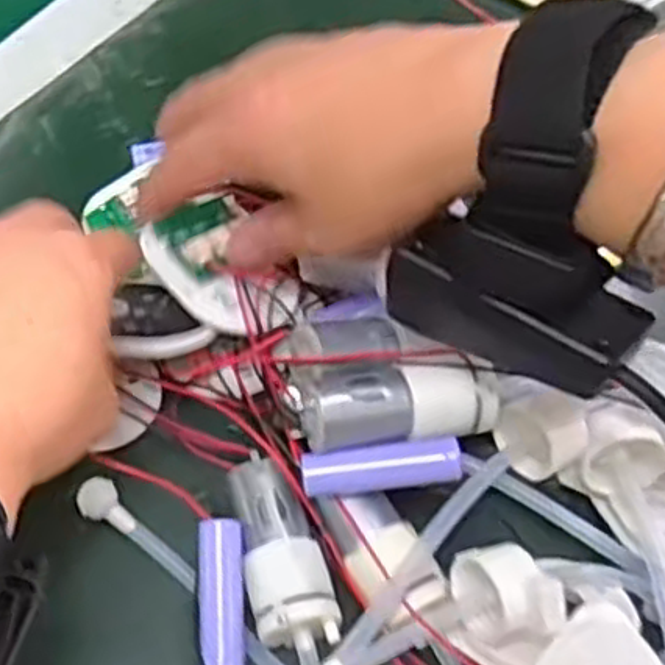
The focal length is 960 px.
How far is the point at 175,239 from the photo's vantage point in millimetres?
348

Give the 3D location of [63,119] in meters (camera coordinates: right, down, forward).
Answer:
(-0.117, -0.091, 0.417)

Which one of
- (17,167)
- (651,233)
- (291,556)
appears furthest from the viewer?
(17,167)

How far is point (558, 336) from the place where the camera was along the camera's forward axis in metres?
0.269

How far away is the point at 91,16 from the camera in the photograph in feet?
1.499

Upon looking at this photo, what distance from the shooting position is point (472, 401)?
1.021ft

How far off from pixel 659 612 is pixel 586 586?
0.023 m

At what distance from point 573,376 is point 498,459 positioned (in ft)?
0.228

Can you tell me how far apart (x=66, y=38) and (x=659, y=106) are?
29.3 cm

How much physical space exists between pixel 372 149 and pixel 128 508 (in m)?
0.142

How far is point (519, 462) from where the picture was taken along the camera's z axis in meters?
0.336

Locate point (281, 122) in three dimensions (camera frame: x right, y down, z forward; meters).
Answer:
(-0.016, -0.060, 0.290)

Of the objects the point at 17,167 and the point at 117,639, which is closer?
the point at 117,639

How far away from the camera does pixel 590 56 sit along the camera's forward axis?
25.0cm

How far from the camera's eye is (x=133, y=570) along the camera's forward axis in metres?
0.312

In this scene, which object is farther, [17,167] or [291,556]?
[17,167]

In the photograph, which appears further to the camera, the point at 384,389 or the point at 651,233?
the point at 384,389

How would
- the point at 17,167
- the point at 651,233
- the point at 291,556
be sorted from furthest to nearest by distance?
the point at 17,167 > the point at 291,556 > the point at 651,233

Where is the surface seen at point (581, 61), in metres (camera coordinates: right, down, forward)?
(0.057, -0.063, 0.250)

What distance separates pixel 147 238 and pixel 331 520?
0.121 meters

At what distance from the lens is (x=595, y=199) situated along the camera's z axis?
26.0 centimetres

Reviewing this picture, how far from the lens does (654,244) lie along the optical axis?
256mm

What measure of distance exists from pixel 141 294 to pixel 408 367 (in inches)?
4.28
